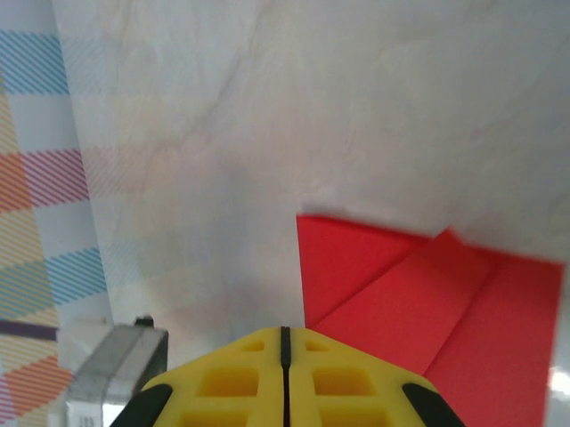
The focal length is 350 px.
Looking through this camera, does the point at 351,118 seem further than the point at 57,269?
No

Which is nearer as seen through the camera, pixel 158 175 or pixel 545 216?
pixel 545 216

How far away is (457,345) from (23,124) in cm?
62.9

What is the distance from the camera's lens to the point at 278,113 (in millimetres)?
156

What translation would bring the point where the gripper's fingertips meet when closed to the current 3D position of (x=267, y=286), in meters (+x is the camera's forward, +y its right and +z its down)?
(0.099, -0.009, 0.004)

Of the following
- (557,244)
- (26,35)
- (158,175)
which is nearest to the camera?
(557,244)

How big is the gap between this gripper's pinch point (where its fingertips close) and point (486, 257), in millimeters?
61

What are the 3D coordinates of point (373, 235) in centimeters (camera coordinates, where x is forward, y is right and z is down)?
(12.6, 3.3, 0.7)

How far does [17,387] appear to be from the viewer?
570 mm

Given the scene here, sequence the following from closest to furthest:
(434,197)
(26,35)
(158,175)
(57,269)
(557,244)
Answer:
(557,244) → (434,197) → (158,175) → (26,35) → (57,269)

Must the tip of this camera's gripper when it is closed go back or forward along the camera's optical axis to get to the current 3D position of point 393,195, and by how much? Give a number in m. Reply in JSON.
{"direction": "forward", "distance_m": 0.026}

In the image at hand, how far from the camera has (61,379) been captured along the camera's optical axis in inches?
23.94

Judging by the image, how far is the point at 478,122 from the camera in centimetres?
9.3

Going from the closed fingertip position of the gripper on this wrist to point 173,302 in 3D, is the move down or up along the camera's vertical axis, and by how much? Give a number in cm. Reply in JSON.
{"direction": "down", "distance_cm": 4.6}

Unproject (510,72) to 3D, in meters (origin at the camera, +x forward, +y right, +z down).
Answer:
(0.085, 0.057, -0.035)

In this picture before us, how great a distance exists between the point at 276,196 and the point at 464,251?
0.090m

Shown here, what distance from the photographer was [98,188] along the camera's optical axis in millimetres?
485

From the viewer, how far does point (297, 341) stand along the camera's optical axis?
0.263 ft

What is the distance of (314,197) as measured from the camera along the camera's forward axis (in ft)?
0.488

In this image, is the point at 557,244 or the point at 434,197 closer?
the point at 557,244

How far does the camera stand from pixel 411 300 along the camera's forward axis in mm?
119

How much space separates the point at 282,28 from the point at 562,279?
0.130 m

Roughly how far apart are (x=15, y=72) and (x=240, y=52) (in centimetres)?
51.5

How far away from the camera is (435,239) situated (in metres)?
0.109

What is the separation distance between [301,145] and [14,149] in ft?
1.818

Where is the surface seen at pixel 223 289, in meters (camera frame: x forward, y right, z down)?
(0.236, -0.039, 0.051)

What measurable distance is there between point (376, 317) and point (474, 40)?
0.096 meters
